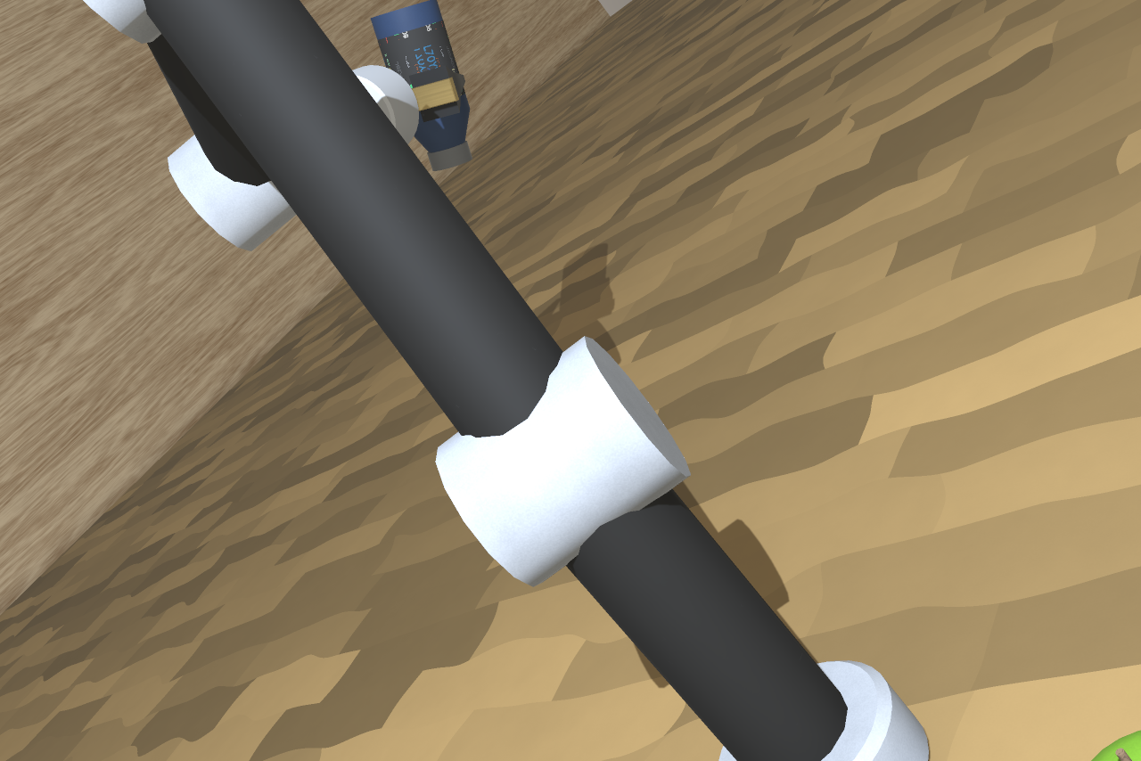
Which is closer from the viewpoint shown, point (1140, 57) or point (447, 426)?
point (1140, 57)

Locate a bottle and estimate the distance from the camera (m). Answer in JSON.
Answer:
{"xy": [421, 51], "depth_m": 0.825}

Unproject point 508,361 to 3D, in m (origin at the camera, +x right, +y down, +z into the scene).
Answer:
(-0.022, -0.007, 0.435)

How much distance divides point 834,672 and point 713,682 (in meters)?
0.078

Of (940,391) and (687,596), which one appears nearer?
(687,596)

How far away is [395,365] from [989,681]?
1540 mm

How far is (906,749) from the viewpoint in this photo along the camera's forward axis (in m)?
0.474

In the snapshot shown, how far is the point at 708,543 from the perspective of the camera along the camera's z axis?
1.518ft

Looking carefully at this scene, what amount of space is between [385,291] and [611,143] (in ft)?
6.379

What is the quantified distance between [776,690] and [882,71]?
3.590 feet

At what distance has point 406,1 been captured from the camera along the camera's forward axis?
4.309 m

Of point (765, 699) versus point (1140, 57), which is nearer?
point (765, 699)

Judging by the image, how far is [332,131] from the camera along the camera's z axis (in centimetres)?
43.7

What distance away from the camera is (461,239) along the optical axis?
44.3 centimetres

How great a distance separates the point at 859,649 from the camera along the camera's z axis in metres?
0.576

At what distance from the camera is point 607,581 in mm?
450

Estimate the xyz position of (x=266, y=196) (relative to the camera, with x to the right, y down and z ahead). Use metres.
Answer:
(-0.155, -0.094, 0.622)

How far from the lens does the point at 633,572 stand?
17.54 inches
